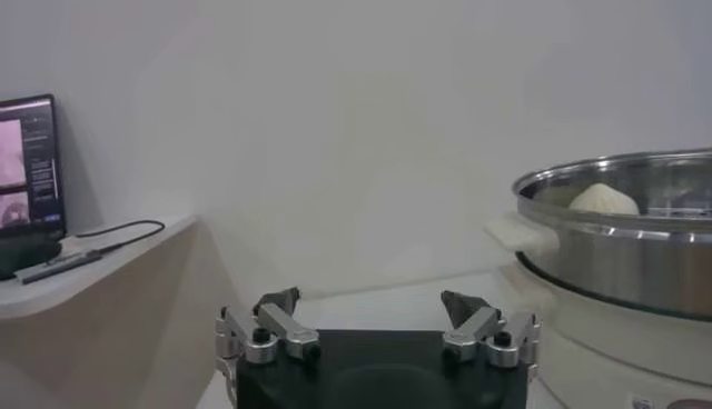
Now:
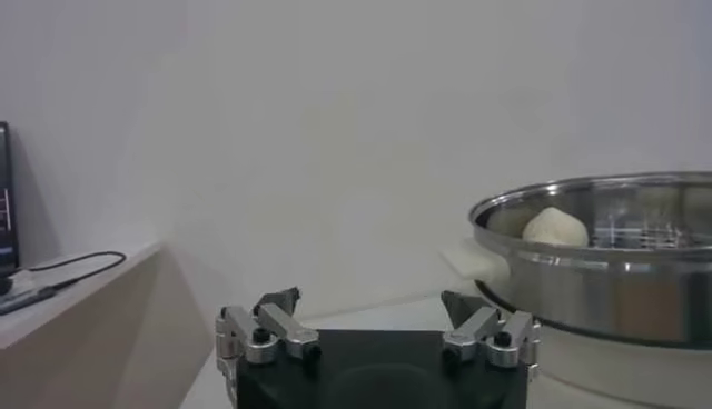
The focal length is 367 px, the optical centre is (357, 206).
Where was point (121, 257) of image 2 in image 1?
[160, 226]
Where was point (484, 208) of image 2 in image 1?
[528, 182]
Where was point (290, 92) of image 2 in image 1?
[325, 65]
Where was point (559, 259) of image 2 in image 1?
[613, 229]
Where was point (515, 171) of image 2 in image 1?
[556, 149]
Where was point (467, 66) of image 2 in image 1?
[510, 36]
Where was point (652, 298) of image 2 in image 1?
out of view
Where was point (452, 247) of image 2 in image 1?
[493, 219]
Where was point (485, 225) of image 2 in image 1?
[531, 197]
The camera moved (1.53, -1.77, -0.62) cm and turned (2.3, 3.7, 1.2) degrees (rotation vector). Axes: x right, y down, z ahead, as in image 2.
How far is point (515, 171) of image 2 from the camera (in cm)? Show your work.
Same point in image 1: (556, 149)
Lens distortion: small
With the camera's turn undone = (556, 149) rotated by (-2.3, -3.7, -1.2) degrees = (524, 162)
Shift in x = 524 − 515 = 9 px, too small to triangulate
Estimated depth ≈ 67.3 cm
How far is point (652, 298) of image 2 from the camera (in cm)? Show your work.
Same point in image 1: out of view, so can't triangulate
Estimated depth ≈ 25.9 cm
